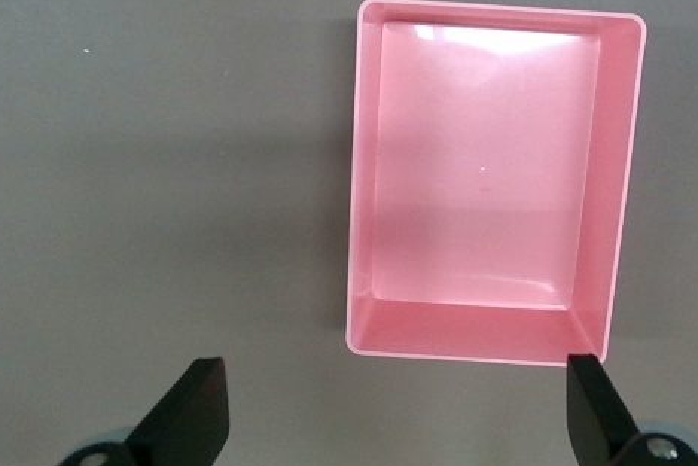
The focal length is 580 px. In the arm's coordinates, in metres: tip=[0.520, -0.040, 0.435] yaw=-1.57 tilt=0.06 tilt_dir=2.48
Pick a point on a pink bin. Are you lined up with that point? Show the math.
Pink bin: pixel (496, 112)
Going straight down, the gripper lands at: (435, 145)
Error right in the image ≈ 0.062 m
Error up in the image ≈ 0.034 m
Image right, in the arm's axes = (cos(yaw), sin(yaw)) = (cos(-1.57), sin(-1.57)) = (0.001, -1.000)
Image up, in the arm's axes = (-sin(yaw), cos(yaw)) = (1.000, 0.001)
Move = error right × image right + error up × image up = 0.062 × (0.001, -1.000) + 0.034 × (1.000, 0.001) = (0.034, -0.062) m
Goal = tip + move = (0.520, -0.040) + (0.034, -0.062) = (0.554, -0.102) m
Length of the move = √(0.034² + (-0.062)²) = 0.071 m
Lined up (within 0.02 m)? 0.071 ≥ 0.02, so no
